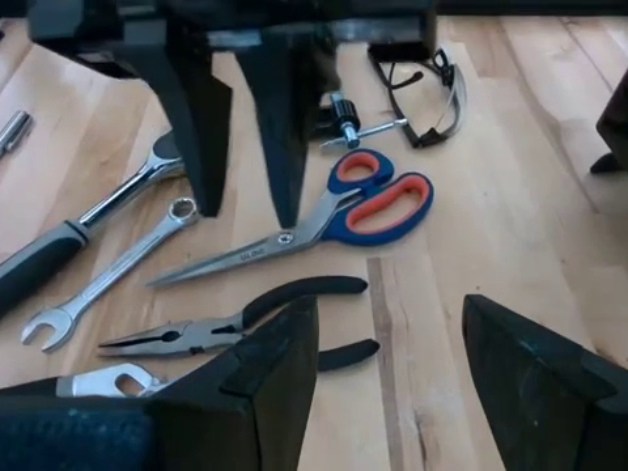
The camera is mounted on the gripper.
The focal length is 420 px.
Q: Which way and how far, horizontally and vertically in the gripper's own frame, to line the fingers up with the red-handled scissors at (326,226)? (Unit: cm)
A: Move 2.8 cm left and 4.0 cm down.
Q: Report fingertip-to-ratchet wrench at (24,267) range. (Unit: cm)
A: The gap is 24.8 cm.
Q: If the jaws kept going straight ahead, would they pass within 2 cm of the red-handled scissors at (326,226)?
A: no
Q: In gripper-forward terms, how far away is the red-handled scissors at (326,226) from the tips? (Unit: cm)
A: Approx. 17.7 cm.
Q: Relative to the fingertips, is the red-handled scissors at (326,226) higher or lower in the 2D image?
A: In the 2D image, the red-handled scissors at (326,226) appears higher than the fingertips.
